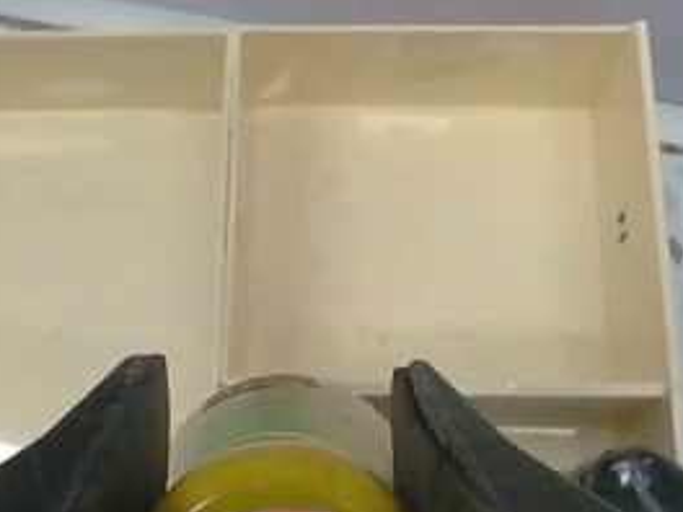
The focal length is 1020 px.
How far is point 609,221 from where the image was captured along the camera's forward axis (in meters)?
0.45

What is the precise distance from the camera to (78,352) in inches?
17.54

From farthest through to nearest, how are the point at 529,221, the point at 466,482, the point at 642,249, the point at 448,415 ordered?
the point at 529,221 → the point at 642,249 → the point at 448,415 → the point at 466,482

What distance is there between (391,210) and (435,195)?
2.2 cm

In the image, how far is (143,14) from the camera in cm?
51.5

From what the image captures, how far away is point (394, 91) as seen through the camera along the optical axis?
18.39 inches

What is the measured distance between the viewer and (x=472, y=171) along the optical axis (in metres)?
0.47

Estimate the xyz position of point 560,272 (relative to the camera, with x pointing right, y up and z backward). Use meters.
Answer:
(0.097, -0.007, -0.460)

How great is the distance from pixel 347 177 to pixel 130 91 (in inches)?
4.20

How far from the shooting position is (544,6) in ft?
1.49

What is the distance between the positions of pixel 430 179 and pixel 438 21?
3.00 inches

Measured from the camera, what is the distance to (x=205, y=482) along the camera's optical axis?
0.10 meters

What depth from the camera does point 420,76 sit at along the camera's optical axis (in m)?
0.45

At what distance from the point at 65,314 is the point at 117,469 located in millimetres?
363

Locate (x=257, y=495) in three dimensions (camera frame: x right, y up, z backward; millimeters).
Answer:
(-8, -24, -101)

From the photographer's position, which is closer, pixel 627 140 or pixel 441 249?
pixel 627 140

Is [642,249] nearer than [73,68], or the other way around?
[642,249]

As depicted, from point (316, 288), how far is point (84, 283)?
105 millimetres

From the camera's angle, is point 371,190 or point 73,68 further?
point 371,190

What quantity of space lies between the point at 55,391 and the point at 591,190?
258 millimetres

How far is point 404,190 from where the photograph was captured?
1.545 feet

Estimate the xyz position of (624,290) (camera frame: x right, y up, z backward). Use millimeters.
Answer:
(117, -14, -427)

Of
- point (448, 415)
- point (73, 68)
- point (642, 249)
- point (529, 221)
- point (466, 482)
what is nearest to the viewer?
point (466, 482)
